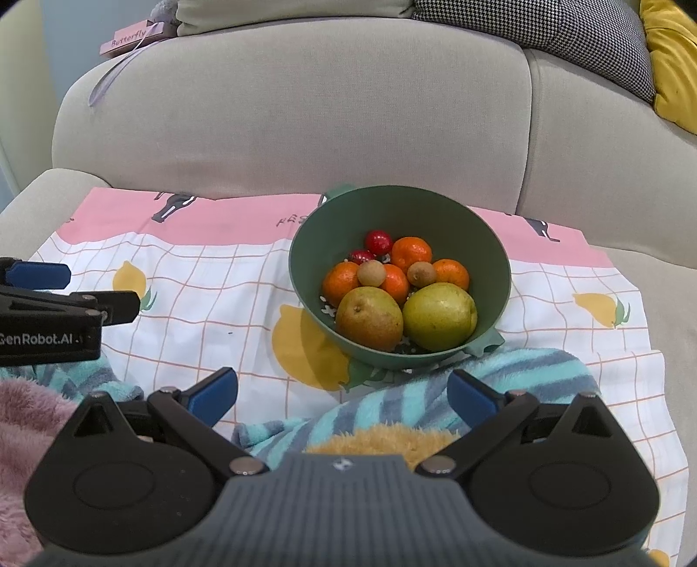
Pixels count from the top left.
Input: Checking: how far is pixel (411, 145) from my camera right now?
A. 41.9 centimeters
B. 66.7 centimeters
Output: A. 41.9 centimeters
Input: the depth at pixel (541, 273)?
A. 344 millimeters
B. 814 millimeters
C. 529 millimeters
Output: A. 344 millimeters
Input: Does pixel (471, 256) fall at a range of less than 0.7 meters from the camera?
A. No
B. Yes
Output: B. Yes
